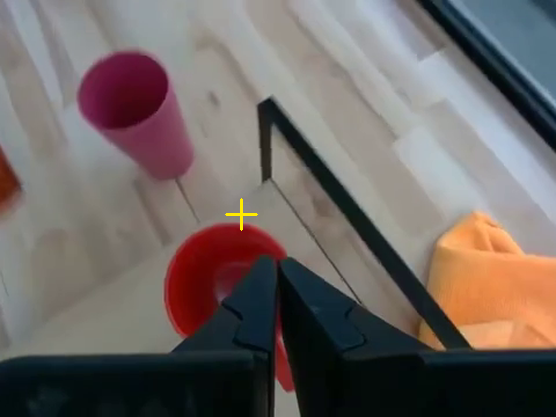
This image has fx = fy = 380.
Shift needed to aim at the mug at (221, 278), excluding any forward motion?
left: 3.4 centimetres, down: 11.9 centimetres
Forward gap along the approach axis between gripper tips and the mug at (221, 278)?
19.2 centimetres
